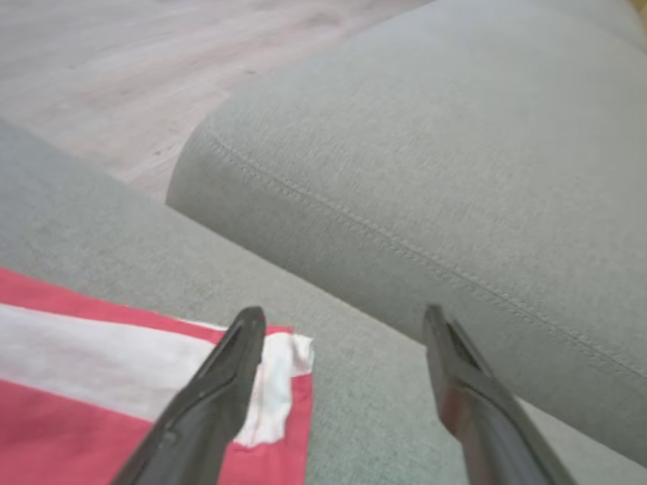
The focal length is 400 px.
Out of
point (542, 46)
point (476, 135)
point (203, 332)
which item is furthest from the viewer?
point (542, 46)

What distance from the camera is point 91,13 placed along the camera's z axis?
1.281m

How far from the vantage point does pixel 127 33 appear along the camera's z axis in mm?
1235

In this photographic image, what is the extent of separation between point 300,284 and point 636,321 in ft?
0.836

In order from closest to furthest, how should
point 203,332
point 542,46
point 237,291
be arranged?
point 203,332
point 237,291
point 542,46

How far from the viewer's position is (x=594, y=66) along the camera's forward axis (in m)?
0.674

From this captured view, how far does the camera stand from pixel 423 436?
0.169 metres

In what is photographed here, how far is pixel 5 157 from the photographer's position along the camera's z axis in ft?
0.806

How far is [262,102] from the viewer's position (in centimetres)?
38.8

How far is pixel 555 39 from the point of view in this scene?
2.369 feet

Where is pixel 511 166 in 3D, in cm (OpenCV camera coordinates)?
(16.9, -6.7, 36.3)

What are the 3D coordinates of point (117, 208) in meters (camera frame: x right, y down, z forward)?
(-0.118, -0.019, 0.237)

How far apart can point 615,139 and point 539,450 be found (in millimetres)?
532

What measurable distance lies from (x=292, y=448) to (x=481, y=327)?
197mm

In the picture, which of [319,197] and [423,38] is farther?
[423,38]

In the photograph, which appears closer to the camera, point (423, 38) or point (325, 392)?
point (325, 392)

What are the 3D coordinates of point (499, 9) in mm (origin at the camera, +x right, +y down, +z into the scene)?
(340, -450, 806)

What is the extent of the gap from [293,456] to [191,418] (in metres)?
0.094

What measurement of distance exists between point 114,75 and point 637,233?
3.721 feet

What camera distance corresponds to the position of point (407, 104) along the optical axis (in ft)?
1.337

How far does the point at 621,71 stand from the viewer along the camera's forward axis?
2.335 feet

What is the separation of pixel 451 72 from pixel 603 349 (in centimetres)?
34.8

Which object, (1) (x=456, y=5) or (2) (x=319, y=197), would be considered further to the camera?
(1) (x=456, y=5)
